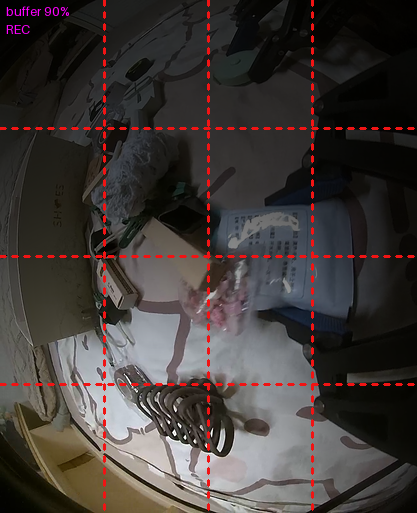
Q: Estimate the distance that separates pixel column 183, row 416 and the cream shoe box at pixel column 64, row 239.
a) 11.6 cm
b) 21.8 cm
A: b
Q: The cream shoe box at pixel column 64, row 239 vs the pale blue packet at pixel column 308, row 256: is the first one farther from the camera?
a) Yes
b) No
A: a
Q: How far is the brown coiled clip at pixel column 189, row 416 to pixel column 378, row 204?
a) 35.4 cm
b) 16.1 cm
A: b
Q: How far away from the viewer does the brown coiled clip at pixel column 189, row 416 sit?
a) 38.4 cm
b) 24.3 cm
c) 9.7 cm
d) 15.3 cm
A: c
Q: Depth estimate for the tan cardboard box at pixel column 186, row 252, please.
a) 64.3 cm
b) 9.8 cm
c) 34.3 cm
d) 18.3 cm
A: b
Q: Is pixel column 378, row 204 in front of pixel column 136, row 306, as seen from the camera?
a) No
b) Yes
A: b
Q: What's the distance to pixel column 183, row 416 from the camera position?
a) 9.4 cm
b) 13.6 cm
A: a
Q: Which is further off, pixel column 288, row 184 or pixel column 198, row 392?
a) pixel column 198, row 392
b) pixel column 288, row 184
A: a
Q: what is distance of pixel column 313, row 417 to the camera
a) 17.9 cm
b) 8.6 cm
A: b
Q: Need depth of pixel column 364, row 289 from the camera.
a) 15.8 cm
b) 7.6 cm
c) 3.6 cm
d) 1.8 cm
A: b
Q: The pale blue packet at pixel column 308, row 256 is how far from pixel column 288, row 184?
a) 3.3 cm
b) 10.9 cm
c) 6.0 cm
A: a
